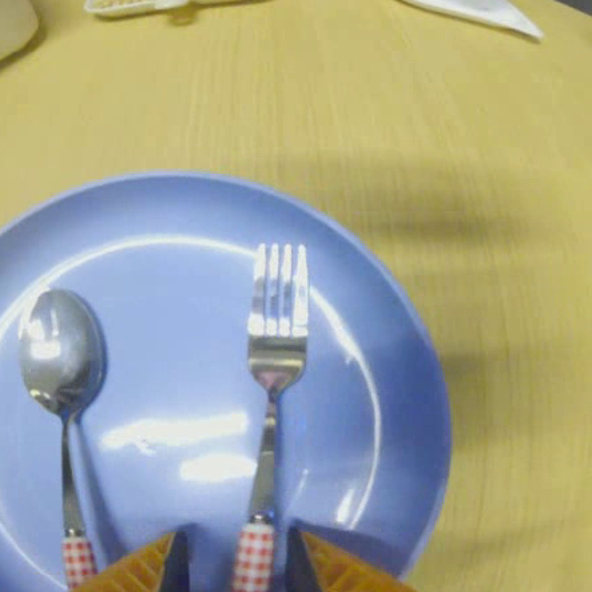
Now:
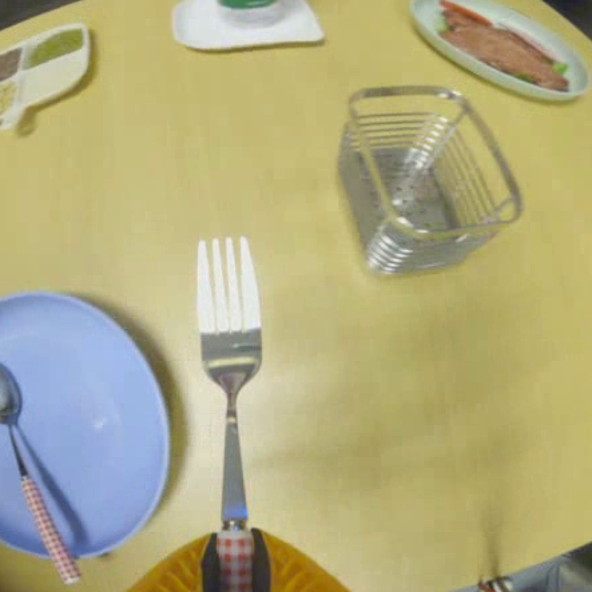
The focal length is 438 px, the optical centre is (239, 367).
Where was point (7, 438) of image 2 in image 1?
[54, 435]
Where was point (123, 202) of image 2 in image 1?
[335, 112]
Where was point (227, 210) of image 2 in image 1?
[478, 161]
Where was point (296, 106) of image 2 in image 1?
[523, 85]
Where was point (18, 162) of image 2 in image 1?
[167, 46]
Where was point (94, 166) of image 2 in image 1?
[287, 67]
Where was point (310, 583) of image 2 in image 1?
on the gripper
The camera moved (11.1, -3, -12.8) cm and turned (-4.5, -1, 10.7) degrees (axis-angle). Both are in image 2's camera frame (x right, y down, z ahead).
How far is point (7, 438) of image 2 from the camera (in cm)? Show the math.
Match in image 1: (54, 435)
Lens distortion: too large to triangulate
Depth by eye ≈ 29.8 cm
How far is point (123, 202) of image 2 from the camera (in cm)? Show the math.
Match in image 1: (335, 112)
Lens distortion: too large to triangulate
Depth by eye ≈ 30.4 cm
